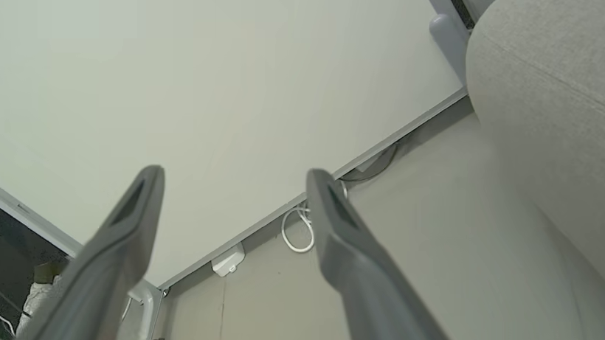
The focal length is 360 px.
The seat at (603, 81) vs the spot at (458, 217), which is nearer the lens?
The seat at (603, 81)
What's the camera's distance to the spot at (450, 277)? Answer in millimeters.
626 millimeters
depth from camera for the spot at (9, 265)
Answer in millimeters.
1437 millimeters
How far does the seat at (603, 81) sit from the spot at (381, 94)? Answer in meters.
0.503 meters
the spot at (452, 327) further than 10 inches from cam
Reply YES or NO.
YES
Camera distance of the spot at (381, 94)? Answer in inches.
30.1 inches
